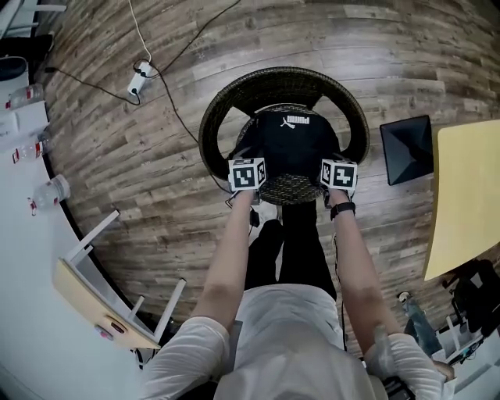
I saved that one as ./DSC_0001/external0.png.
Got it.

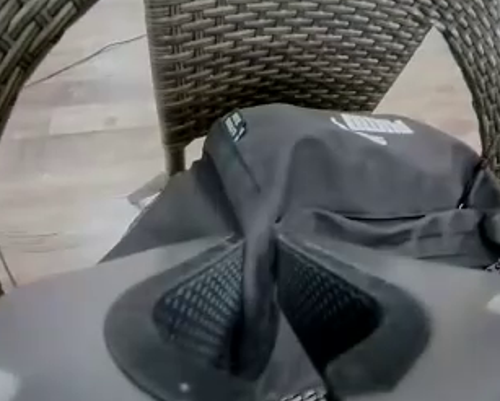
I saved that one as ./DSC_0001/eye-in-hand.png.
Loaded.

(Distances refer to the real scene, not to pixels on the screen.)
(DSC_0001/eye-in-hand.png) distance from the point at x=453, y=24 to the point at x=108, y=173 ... 0.77 m.
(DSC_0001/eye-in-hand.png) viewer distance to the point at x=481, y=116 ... 0.21 m.
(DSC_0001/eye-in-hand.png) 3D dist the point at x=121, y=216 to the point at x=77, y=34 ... 0.70 m.
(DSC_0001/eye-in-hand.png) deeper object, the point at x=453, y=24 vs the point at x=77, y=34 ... The point at x=77, y=34.
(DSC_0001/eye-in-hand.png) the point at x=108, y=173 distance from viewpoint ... 0.63 m.
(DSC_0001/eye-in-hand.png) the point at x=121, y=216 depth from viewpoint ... 0.62 m.
